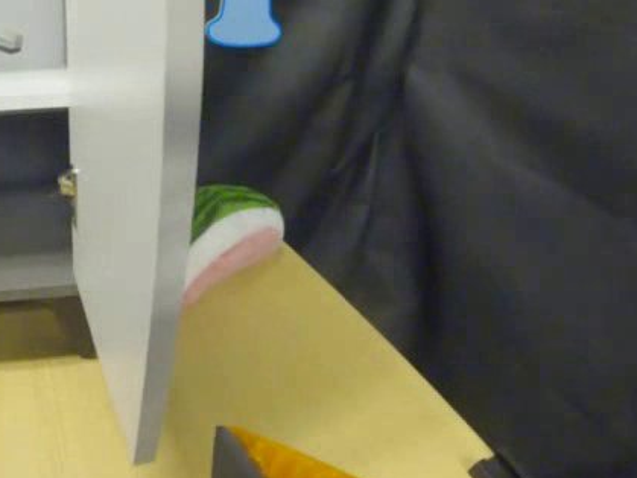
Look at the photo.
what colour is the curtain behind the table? black
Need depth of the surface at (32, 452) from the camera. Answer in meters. The distance from the camera to the surface at (32, 452) is 0.328 meters.
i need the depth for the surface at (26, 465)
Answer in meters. The camera's distance to the surface at (26, 465) comes out to 0.314 meters.
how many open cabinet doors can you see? one
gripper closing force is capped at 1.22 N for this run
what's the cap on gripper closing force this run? 1.22 N
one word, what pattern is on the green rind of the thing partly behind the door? striped
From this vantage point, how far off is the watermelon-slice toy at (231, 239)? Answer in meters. The distance between the lens and the watermelon-slice toy at (231, 239) is 0.542 meters.
